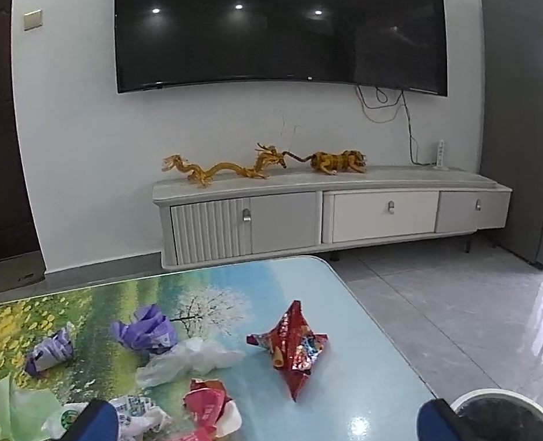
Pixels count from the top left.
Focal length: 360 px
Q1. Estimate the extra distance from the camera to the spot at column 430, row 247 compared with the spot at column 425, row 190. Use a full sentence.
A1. The spot at column 430, row 247 is farther from the camera than the spot at column 425, row 190 by 0.27 meters.

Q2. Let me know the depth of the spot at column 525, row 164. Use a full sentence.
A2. The spot at column 525, row 164 sits 1.61 meters from the camera.

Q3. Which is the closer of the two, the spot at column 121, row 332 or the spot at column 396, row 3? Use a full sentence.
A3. Of the spot at column 121, row 332 and the spot at column 396, row 3, nearest the camera position is the spot at column 121, row 332.

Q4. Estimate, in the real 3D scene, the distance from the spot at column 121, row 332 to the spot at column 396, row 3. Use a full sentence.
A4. The Euclidean distance from the spot at column 121, row 332 to the spot at column 396, row 3 measures 1.81 meters.

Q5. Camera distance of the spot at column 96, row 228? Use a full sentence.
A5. The spot at column 96, row 228 sits 1.48 meters from the camera.

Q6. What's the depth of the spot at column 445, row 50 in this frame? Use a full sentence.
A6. From the viewpoint of this photo, the spot at column 445, row 50 is 1.59 meters away.

